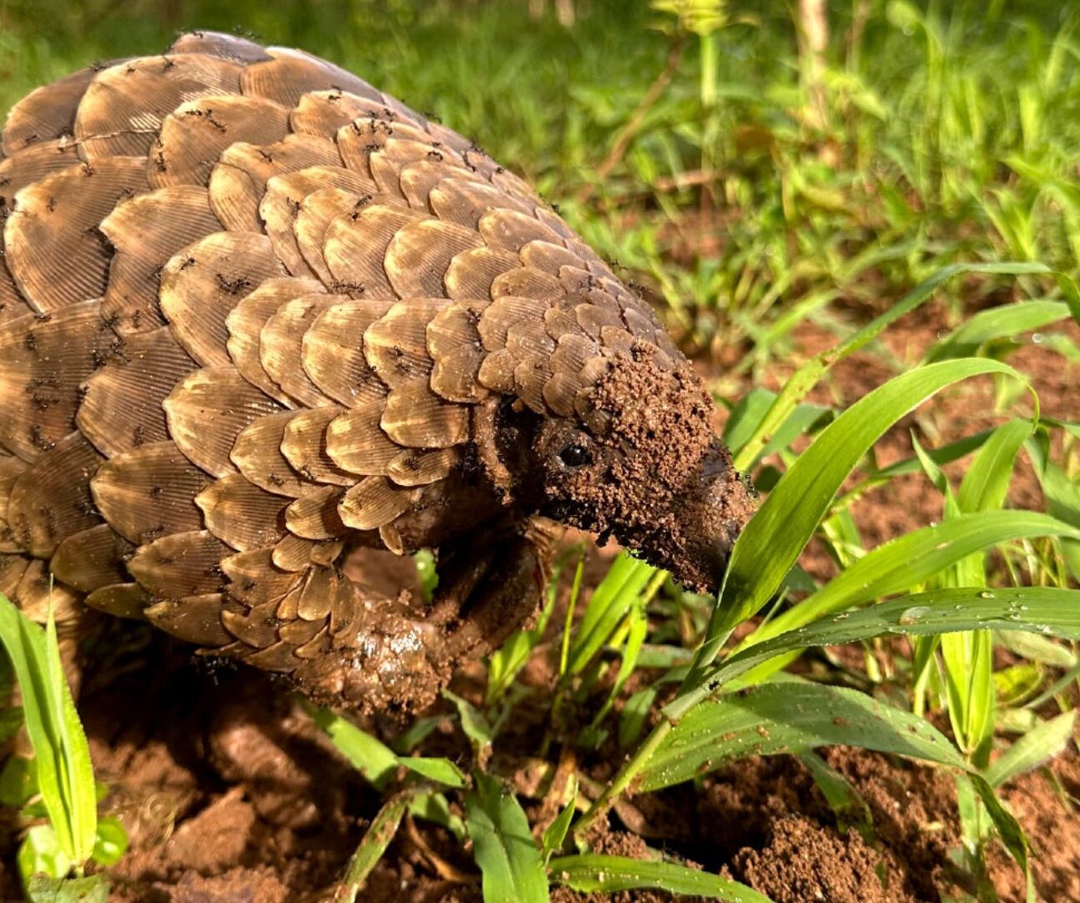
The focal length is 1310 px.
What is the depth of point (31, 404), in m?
0.388
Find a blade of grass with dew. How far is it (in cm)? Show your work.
Location: (809, 730)
Edges: (680, 721), (1016, 821)
Span in the image = sqrt((1016 - 680)^2 + (821 - 721)^2) = 351 px
True span: about 10.9 cm
Depth = focal length * true span / span in the image = 1310 * 10.9 / 351 = 40.7 cm
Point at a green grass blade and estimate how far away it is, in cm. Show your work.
Location: (817, 495)
Edges: (687, 683), (965, 359)
Span in the image = sqrt((965 - 687)^2 + (683 - 359)^2) = 427 px
True span: about 12.0 cm
Depth = focal length * true span / span in the image = 1310 * 12.0 / 427 = 36.8 cm
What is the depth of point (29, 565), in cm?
40.9
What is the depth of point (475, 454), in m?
0.396
